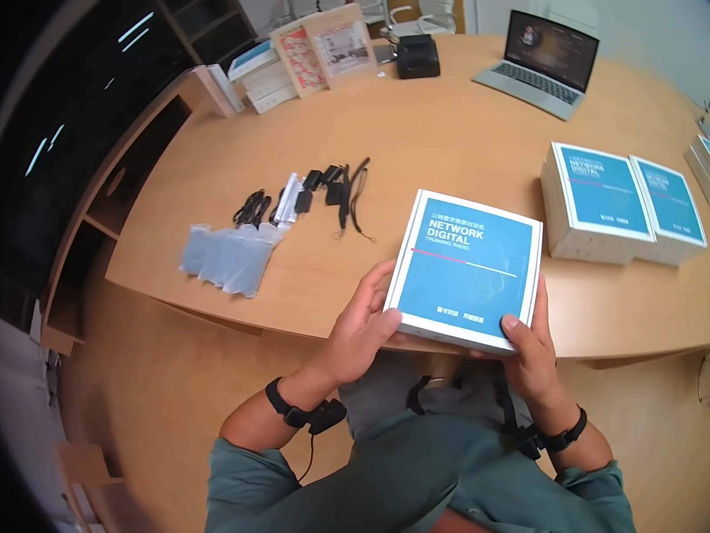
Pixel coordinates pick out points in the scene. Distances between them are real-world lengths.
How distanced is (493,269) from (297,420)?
329 mm

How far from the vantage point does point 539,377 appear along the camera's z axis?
0.770 feet

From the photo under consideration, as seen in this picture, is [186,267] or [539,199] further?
[186,267]

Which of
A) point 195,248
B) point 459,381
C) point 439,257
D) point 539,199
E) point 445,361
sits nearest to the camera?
point 439,257

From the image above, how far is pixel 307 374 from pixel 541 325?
0.951 feet

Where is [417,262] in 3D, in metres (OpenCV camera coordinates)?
(0.073, -0.005, 0.314)

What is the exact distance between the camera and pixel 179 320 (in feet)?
4.986

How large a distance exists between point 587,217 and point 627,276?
0.172m

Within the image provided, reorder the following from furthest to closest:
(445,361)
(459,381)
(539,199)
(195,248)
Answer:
(445,361), (459,381), (195,248), (539,199)

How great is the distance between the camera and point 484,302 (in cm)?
28.7

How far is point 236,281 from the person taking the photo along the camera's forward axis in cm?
48.7

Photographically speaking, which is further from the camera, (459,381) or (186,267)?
(459,381)

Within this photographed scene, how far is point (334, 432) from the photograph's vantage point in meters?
0.597

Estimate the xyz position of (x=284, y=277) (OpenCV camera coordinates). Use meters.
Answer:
(-0.135, 0.020, 0.510)

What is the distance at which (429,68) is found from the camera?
2.084 ft

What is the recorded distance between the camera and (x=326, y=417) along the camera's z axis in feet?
1.126

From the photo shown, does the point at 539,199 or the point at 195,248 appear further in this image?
the point at 195,248

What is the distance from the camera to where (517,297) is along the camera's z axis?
279 millimetres

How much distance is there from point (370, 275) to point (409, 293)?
5.3 centimetres

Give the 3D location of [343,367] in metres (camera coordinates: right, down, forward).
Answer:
(-0.014, 0.115, 0.296)

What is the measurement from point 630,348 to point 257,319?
73.6 centimetres

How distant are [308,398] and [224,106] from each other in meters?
1.159

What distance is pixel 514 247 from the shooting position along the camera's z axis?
29.5cm
